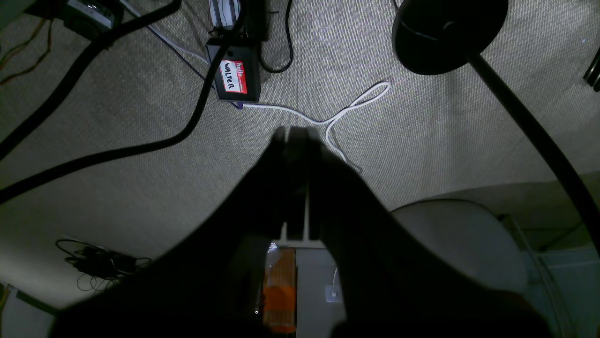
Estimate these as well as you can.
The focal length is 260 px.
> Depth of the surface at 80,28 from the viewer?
0.537m
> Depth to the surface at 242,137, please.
0.799m
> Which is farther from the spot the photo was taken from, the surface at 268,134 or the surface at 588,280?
the surface at 588,280
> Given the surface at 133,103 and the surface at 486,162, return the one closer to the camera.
the surface at 133,103
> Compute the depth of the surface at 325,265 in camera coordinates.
1.402m
